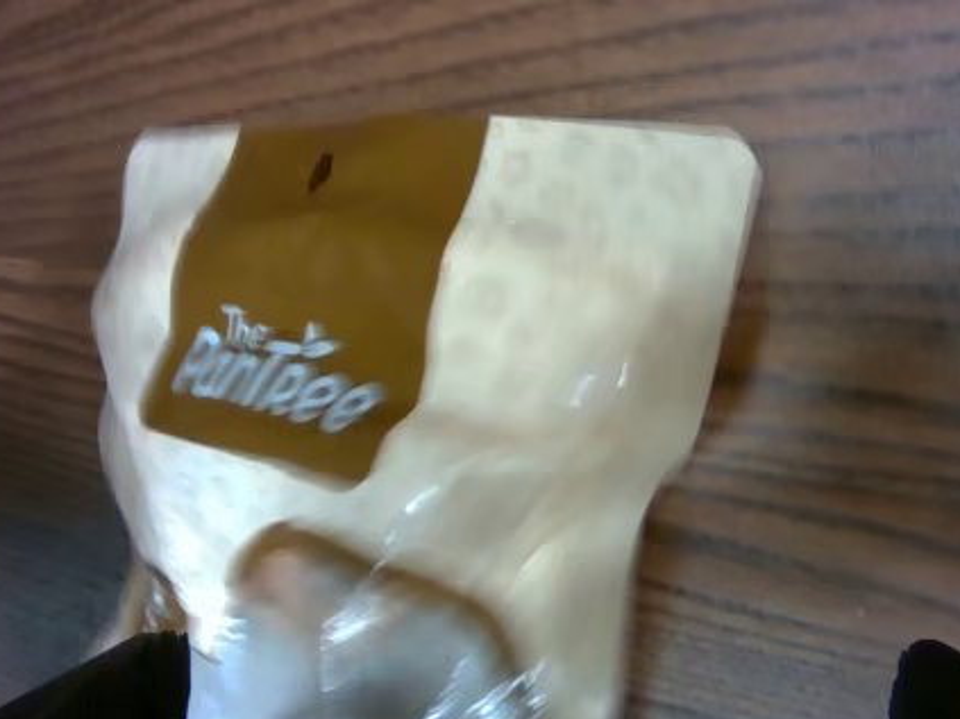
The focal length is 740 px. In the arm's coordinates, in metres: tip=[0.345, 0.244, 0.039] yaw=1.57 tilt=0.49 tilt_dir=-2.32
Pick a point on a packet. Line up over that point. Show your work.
Packet: pixel (411, 298)
Going straight down, the gripper lands at: (630, 574)
Gap right in the image ≈ -0.034 m
Gap up in the image ≈ 0.050 m
Image right, in the arm's axes = (cos(yaw), sin(yaw)) = (cos(1.57), sin(1.57)) = (0.001, 1.000)
Image up, in the arm's axes = (-sin(yaw), cos(yaw)) = (-1.000, 0.001)
Move = gap right × image right + gap up × image up = -0.034 × (0.001, 1.000) + 0.050 × (-1.000, 0.001) = (-0.050, -0.034) m
Target = tip + move = (0.345, 0.244) + (-0.050, -0.034) = (0.295, 0.210) m
Length of the move = √((-0.050)² + (-0.034)²) = 0.060 m
Already lined up (within 0.02 m)? 0.060 ≥ 0.02, so no
